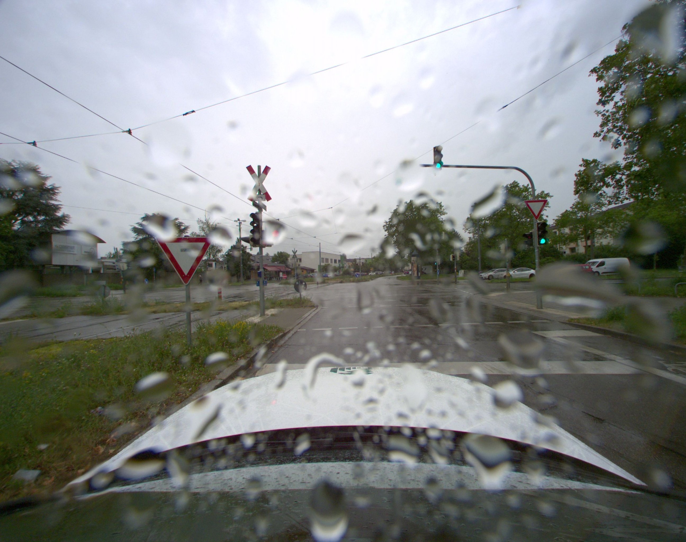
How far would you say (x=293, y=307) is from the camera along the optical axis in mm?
10794

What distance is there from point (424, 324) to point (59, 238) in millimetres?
57979

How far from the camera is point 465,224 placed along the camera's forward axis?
40820 mm

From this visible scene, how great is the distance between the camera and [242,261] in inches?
1977

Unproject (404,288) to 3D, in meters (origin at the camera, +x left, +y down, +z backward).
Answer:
(-4.49, 1.46, -20.30)

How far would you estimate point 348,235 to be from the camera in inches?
1420

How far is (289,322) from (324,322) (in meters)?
1.04

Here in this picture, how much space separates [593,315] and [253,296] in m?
12.0

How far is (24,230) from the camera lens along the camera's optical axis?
34987mm

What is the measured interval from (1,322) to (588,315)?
1977 centimetres

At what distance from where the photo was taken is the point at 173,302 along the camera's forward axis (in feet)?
45.4

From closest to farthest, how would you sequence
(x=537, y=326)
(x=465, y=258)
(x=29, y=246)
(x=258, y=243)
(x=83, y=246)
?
(x=537, y=326) < (x=258, y=243) < (x=29, y=246) < (x=83, y=246) < (x=465, y=258)

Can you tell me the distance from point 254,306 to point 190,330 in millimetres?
5076

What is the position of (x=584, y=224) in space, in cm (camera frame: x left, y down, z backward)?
(-3577, -670, -3881)

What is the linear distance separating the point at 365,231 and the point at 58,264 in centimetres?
4785

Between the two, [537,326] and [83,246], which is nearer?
[537,326]

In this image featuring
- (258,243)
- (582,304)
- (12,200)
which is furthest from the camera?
(12,200)

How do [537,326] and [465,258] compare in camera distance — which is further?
[465,258]

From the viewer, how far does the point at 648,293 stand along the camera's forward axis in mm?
10423

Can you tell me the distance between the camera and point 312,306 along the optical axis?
430 inches

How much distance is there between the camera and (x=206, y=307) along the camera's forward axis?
38.5ft

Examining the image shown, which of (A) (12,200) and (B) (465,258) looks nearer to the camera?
(A) (12,200)

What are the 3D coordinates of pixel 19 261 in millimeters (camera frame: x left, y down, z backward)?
(45063, -1090, -35292)
